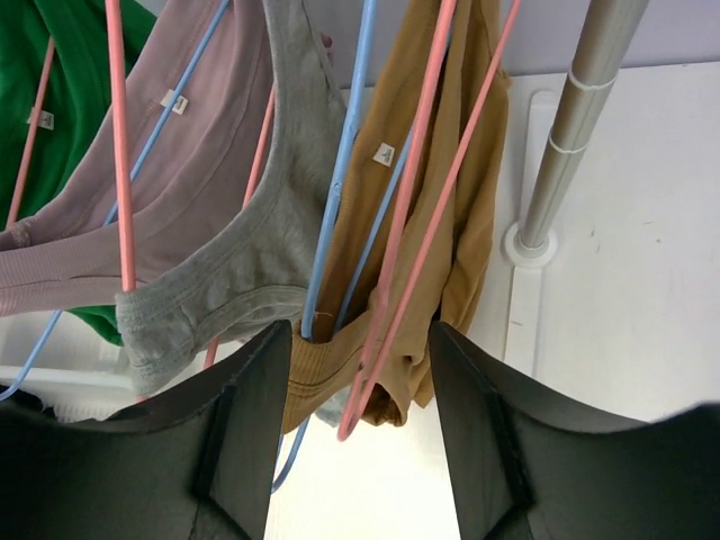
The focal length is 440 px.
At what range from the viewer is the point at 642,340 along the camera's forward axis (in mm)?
455

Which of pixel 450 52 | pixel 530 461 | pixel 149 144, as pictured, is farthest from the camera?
pixel 149 144

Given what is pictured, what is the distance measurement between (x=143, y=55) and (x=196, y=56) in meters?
0.032

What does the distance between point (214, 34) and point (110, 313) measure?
0.240 metres

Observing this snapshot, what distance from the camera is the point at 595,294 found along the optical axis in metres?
0.474

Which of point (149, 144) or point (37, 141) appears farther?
point (37, 141)

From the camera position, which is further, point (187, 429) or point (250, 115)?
point (250, 115)

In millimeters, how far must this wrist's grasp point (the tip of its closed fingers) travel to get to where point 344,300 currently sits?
63

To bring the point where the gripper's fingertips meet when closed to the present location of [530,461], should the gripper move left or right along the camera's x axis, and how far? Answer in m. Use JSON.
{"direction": "right", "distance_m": 0.025}

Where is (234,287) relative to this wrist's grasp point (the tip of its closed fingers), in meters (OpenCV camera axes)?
(-0.063, -0.013, 0.069)

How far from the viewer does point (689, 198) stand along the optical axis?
1.556 feet

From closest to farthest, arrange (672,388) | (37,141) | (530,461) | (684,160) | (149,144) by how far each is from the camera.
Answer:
(530,461), (149,144), (37,141), (672,388), (684,160)

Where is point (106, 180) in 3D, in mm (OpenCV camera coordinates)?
(-157, -57, 265)

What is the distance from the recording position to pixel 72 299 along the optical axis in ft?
0.834

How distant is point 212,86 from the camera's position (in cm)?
29.1

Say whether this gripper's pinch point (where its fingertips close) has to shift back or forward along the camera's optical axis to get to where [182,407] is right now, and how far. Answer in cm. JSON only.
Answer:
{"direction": "back", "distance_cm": 7.1}

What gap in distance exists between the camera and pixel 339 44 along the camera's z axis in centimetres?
51.4

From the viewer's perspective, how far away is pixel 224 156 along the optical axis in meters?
0.313

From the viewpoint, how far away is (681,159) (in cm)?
48.4

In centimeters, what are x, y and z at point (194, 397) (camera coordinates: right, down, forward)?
(-3.3, 2.4, 8.4)

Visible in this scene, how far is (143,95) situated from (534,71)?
1.505 feet

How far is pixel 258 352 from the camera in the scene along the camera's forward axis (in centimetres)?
11.1

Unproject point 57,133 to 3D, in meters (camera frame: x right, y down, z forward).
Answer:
(-0.220, -0.102, 0.313)

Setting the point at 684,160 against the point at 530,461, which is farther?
the point at 684,160

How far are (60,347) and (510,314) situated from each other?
594 millimetres

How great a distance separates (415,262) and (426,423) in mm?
290

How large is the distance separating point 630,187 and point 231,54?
43.9 cm
